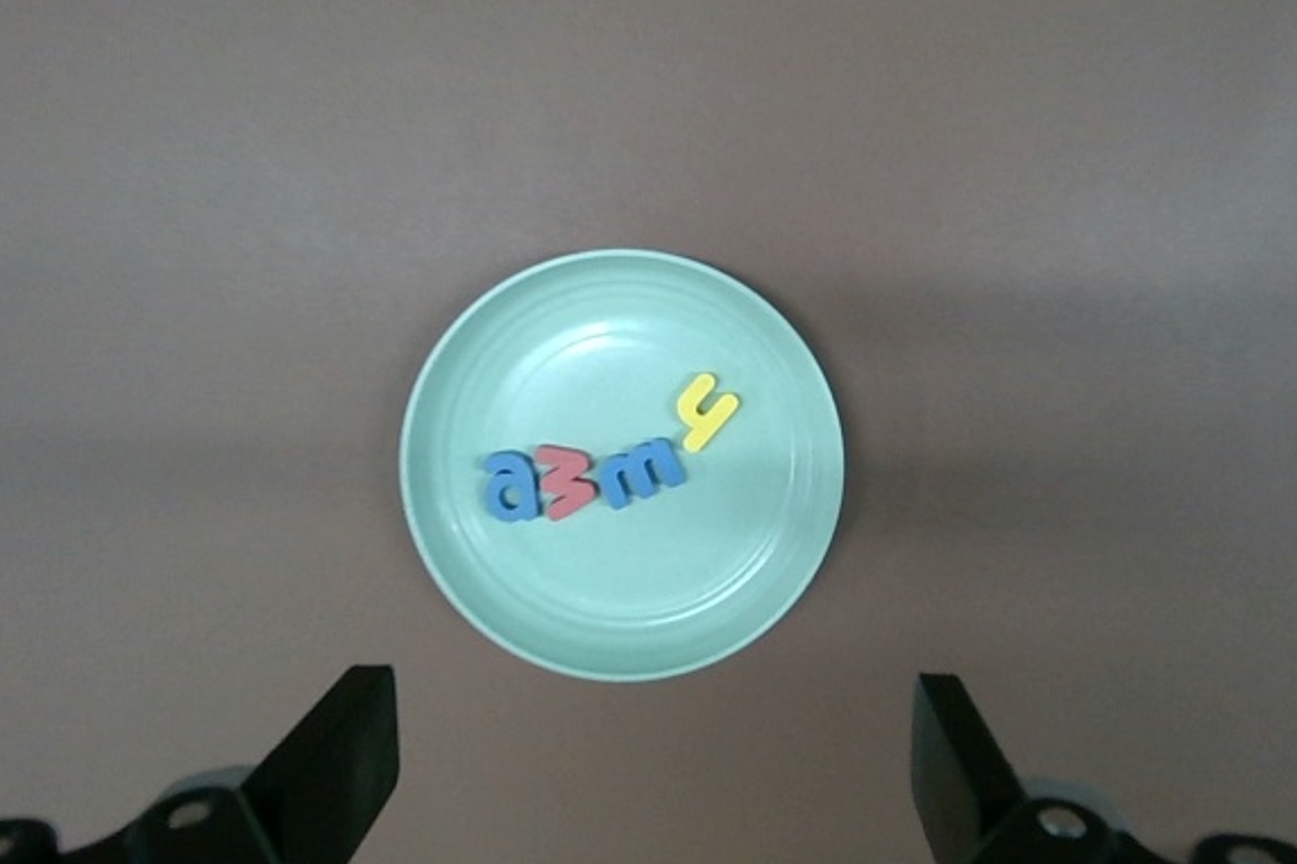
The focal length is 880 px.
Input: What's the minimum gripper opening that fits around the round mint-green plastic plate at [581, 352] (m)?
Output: 0.198 m
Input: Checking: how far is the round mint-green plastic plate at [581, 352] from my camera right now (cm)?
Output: 40.8 cm
